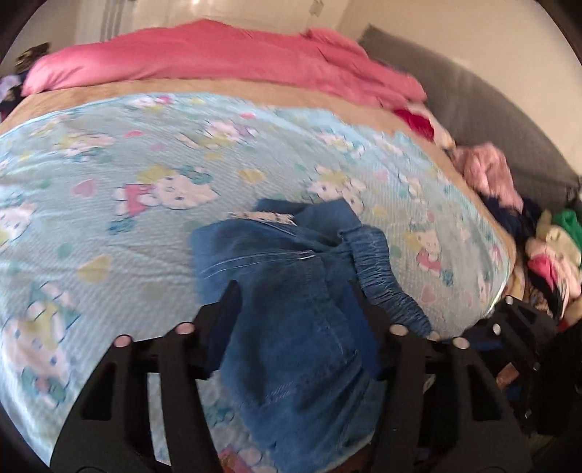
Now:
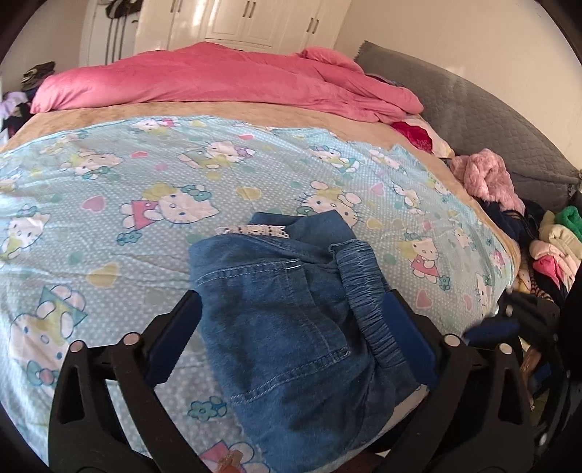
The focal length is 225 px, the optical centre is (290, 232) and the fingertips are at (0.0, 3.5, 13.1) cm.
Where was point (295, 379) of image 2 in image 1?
[310, 384]
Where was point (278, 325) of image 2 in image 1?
[293, 322]
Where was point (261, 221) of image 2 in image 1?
[266, 207]
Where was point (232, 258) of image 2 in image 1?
[240, 246]
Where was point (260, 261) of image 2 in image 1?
[270, 250]
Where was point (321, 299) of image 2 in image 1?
[335, 292]
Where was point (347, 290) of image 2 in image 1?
[363, 284]
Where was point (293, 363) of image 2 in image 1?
[309, 366]
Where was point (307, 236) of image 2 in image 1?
[317, 225]
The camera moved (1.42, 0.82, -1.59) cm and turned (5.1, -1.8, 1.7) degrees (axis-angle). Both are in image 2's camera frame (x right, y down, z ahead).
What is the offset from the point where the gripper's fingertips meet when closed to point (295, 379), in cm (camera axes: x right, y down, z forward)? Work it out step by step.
Match in image 1: (310, 384)
Lens distortion: too large to triangulate
Depth by eye ≈ 11.3 cm
Right of the camera ≈ 0.3 cm
Down from the camera ≈ 8.8 cm
From the fingertips = (right, down, depth) - fingertips = (0.3, 8.8, 11.3) - (0.0, 3.5, 13.1) = (0.3, 5.3, -1.8) cm
Would closing now pinch that exact spot? no
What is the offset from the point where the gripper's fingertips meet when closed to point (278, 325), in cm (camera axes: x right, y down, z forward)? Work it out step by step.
Match in image 1: (293, 322)
Lens distortion: small
With the camera's turn undone = (293, 322) rotated by (-5.1, 1.8, -1.7) degrees = (303, 346)
Shift in x = 303 - 278 = 25 px
Pixels from centre = 303 - 290 = 13 px
Depth = (focal length · move right - pixels from centre · move ahead) / shift = (225 · 1.42 - 13 · (-1.59)) / 25 = (319.5 - (-20.67)) / 25 = 340.17 / 25 = 13.6 cm
Right of the camera ≈ -0.8 cm
Down from the camera ≈ 6.0 cm
From the fingertips = (right, down, depth) - fingertips = (-0.8, 6.0, 13.6) - (0.0, 3.5, 13.1) = (-0.8, 2.5, 0.5) cm
Would closing now pinch that exact spot? no
